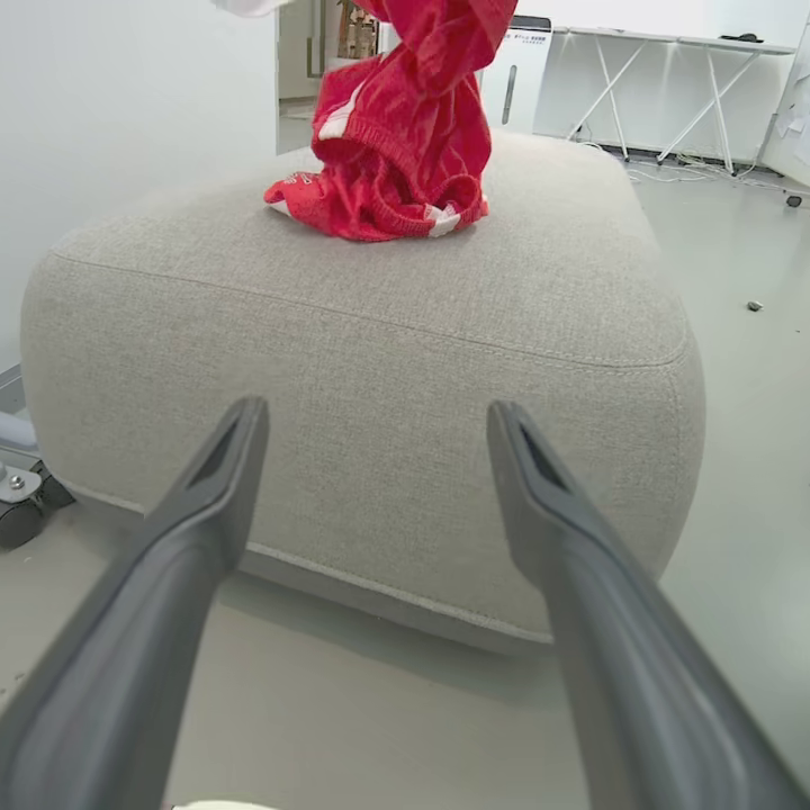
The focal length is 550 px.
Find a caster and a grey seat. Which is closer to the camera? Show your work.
Caster: pixel (9, 522), depth ≈ 56.2 cm
Grey seat: pixel (370, 336), depth ≈ 36.4 cm
Comparison: 36.4 < 56.2
Closer: grey seat
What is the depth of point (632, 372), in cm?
33.9
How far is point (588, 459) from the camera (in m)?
0.340
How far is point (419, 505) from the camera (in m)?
0.379
